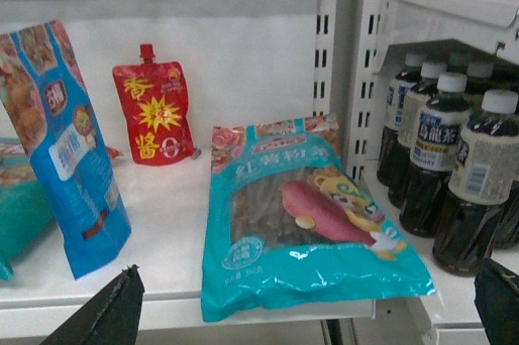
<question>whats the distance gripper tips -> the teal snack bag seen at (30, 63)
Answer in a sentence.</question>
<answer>The gap from the gripper tips to the teal snack bag seen at (30, 63) is around 0.341 m.</answer>
